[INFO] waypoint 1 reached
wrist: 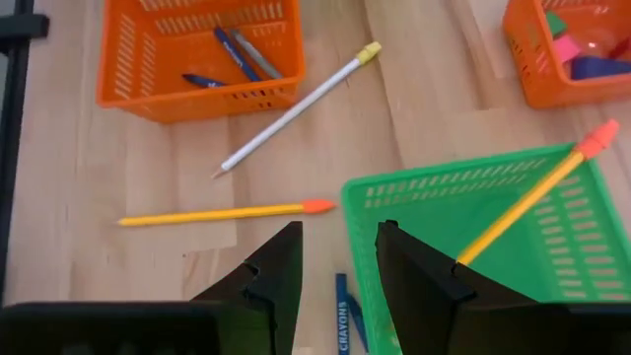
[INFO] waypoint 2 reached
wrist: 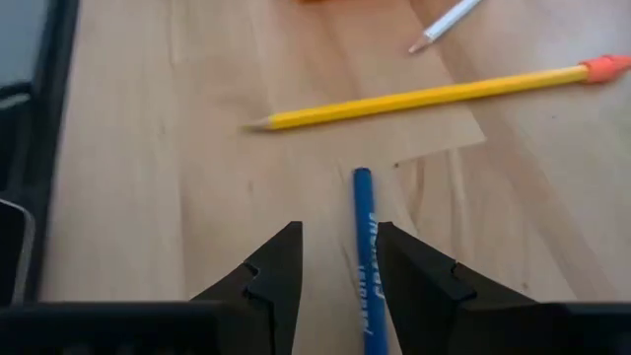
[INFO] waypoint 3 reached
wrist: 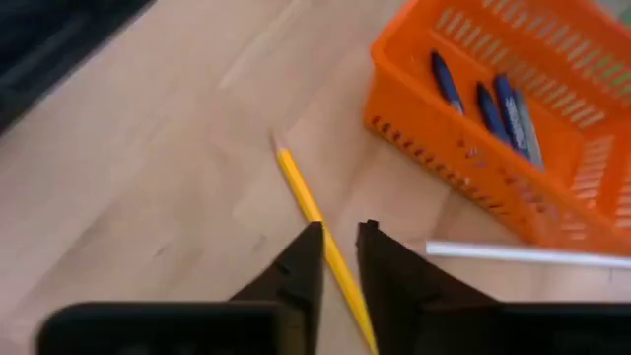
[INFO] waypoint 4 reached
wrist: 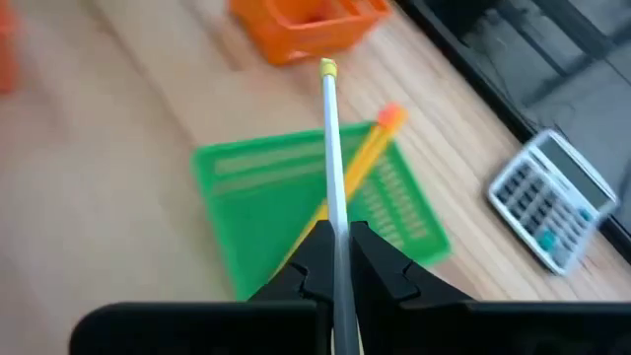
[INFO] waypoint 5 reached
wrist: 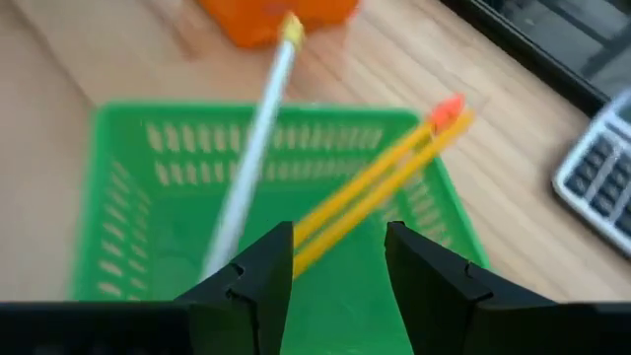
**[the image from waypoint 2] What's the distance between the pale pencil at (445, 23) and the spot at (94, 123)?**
Around 18.8 cm

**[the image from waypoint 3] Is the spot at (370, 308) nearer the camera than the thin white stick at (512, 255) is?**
Yes

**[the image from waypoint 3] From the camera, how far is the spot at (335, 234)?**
Around 15.6 cm

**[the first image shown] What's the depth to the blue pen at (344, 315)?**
Around 22.5 cm

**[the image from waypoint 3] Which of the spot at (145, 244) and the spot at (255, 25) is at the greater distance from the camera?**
The spot at (255, 25)

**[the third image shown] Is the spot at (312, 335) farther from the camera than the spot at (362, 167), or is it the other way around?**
The spot at (362, 167)

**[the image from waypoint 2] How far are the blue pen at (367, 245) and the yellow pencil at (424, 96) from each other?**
Around 7.6 cm

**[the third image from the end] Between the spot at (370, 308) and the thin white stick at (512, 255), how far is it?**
Around 12.2 cm

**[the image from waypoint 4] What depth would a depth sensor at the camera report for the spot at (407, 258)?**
Around 7.7 cm

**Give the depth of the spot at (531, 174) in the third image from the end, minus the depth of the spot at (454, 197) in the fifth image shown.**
-2.8 cm

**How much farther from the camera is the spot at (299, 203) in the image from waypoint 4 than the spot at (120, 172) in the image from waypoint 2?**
11.3 cm

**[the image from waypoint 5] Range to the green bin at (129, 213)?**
Around 14.3 cm

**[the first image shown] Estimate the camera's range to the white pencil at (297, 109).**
Around 26.9 cm

